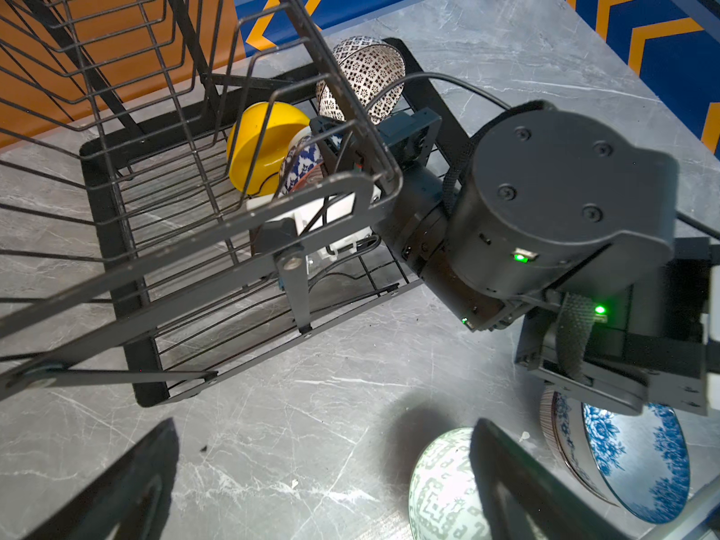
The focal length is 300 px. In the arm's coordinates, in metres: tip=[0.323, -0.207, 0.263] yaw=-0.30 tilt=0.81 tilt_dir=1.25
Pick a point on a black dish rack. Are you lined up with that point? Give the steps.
Black dish rack: at (203, 323)
Spot straight below the gripper: (316, 398)
Error right in the picture ≈ -0.130 m
Error up in the picture ≈ 0.076 m
Picture right, in the arm's axes = (cos(yaw), sin(yaw)) = (cos(-0.30), sin(-0.30)) = (0.955, -0.296)
Picture up, in the arm's axes = (-sin(yaw), cos(yaw)) = (0.296, 0.955)
Move = error right × picture right + error up × picture up = -0.130 × (0.955, -0.296) + 0.076 × (0.296, 0.955) = (-0.102, 0.111) m
New position = tip + move = (0.323, -0.207) + (-0.102, 0.111) = (0.221, -0.096) m
Length of the move = √((-0.102)² + 0.111²) = 0.151 m
Lined up (within 0.02 m)? 0.151 ≥ 0.02, so no
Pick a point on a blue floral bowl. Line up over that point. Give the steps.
Blue floral bowl: at (635, 469)
Spot straight below the gripper: (316, 398)
Error right in the picture ≈ 0.296 m
Error up in the picture ≈ -0.056 m
Picture right, in the arm's axes = (cos(yaw), sin(yaw)) = (cos(-0.30), sin(-0.30)) = (0.955, -0.296)
Picture up, in the arm's axes = (-sin(yaw), cos(yaw)) = (0.296, 0.955)
Move = error right × picture right + error up × picture up = 0.296 × (0.955, -0.296) + (-0.056) × (0.296, 0.955) = (0.266, -0.141) m
New position = tip + move = (0.323, -0.207) + (0.266, -0.141) = (0.589, -0.348) m
Length of the move = √(0.266² + (-0.141)²) = 0.301 m
Lined up already (within 0.02 m)? 0.301 ≥ 0.02, so no
